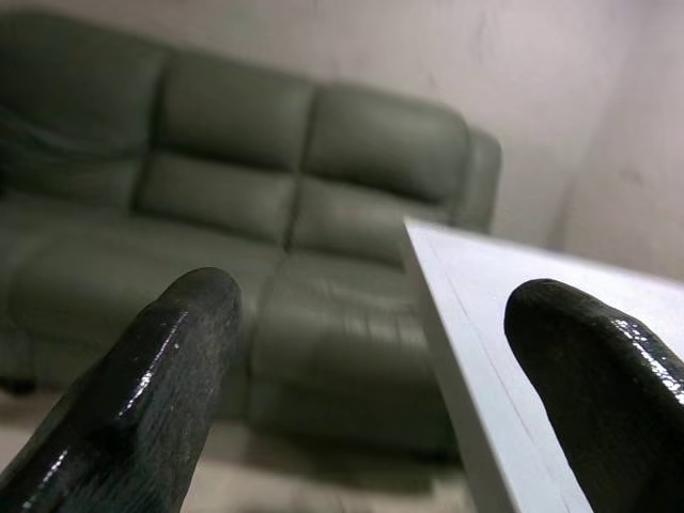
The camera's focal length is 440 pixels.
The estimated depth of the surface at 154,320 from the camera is 7.2 centimetres.
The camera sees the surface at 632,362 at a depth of 6.6 centimetres.
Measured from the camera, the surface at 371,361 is 93.5 centimetres away.
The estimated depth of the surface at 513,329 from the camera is 9.8 centimetres.
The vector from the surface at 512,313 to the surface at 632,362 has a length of 3.3 centimetres.
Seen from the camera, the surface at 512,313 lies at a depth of 9.8 centimetres.
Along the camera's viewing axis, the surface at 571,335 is 7.8 centimetres out.
